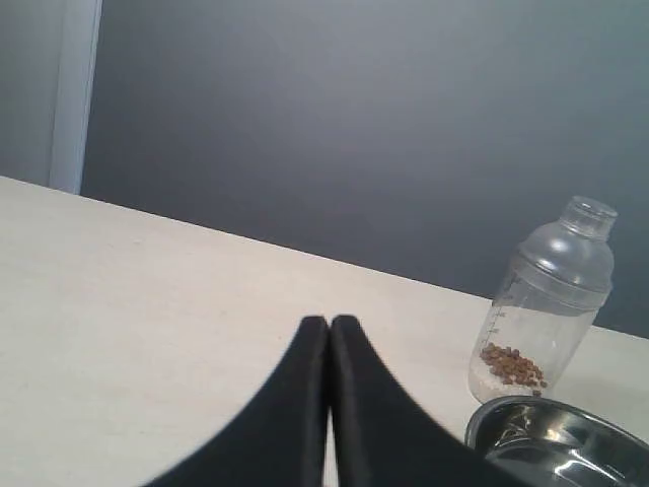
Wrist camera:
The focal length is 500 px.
The z-distance from the camera to the shaker bottle at (x=543, y=305) is 459mm.
The distance from the camera to the light panel at (x=71, y=91) is 995mm.
In this image, the depth of the steel dish at (x=553, y=441) is roughly 468mm.
From the viewpoint, the point at (x=386, y=105) is farther than the point at (x=199, y=339) by approximately 482mm.
The distance between the lens and the point at (x=443, y=114) is 962mm.
